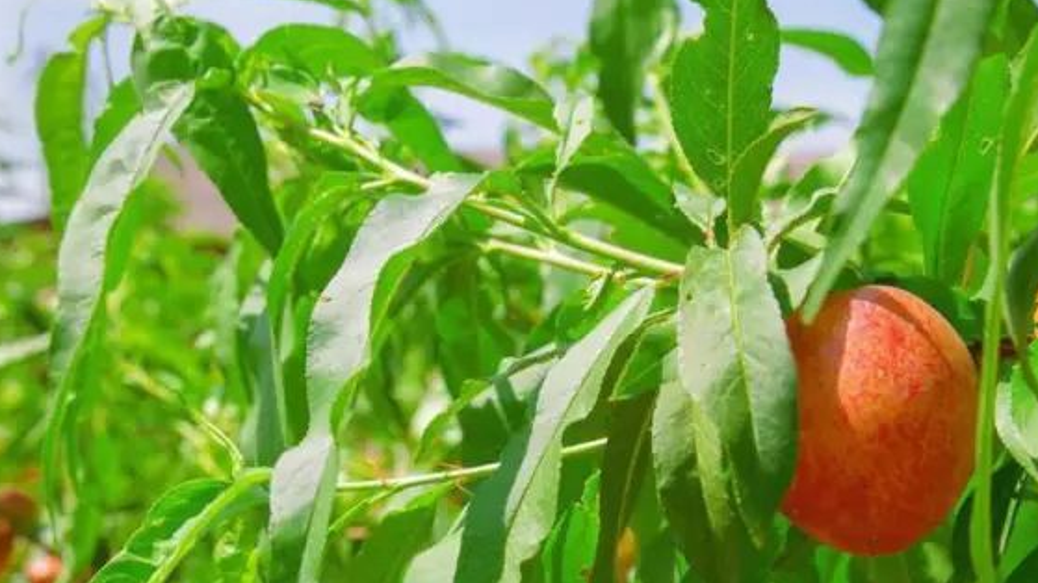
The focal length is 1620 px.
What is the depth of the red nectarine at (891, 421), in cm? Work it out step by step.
Endpoints: (879, 285), (879, 556)
Real span ≈ 9.7 cm
Apparent span = 556 − 285 = 271 px
Distance from the camera = focal length × real span ÷ apparent span = 1620 × 9.7 ÷ 271 = 58.0 cm
